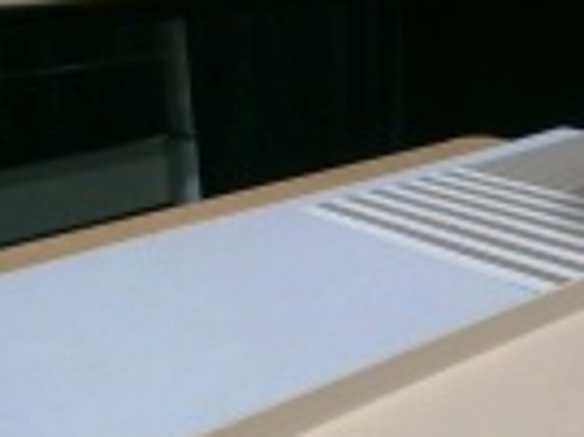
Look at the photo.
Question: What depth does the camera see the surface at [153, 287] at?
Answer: About 49.5 centimetres

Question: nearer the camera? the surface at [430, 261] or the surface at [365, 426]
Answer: The surface at [365, 426]

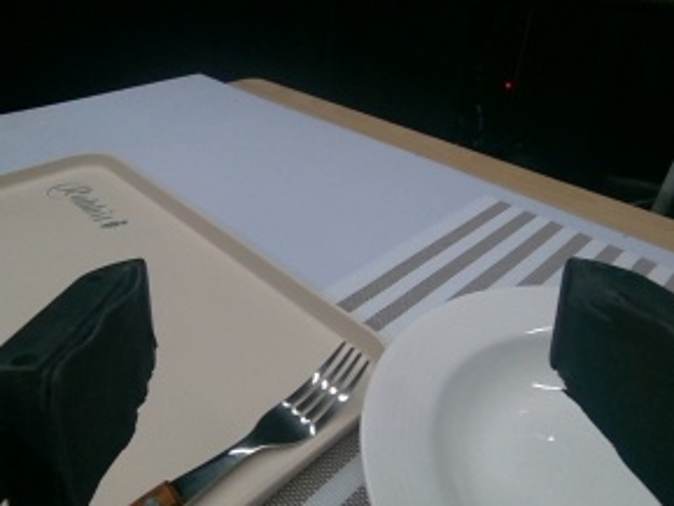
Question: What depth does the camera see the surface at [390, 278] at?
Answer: About 34.3 centimetres

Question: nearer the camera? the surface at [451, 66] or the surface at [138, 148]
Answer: The surface at [138, 148]

